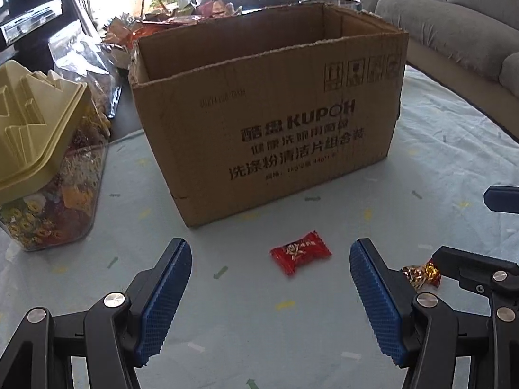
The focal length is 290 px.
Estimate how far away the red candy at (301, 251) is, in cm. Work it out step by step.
Actual size ≈ 4.3 cm
Opposite edges: (278, 264), (323, 241)
Size in pixels = √((323 - 278)² + (264 - 241)²) = 51 px
Depth = focal length · actual size / size in pixels = 290 · 4.3 / 51 = 24.5 cm
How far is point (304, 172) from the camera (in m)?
0.27
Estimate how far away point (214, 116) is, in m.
0.20
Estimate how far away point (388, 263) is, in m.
0.22
